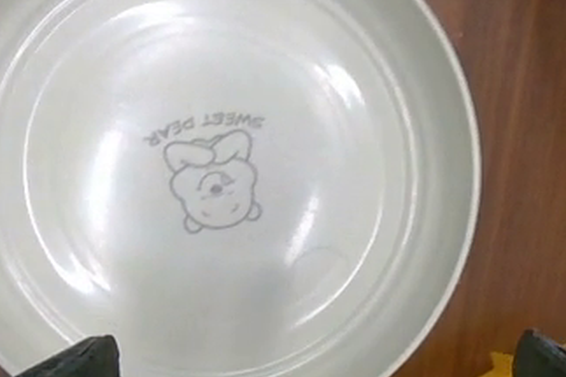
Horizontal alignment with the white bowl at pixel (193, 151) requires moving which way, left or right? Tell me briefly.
Confirmed: left.
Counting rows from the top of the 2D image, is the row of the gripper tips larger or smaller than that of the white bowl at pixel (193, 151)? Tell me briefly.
The row number is larger for the gripper tips.
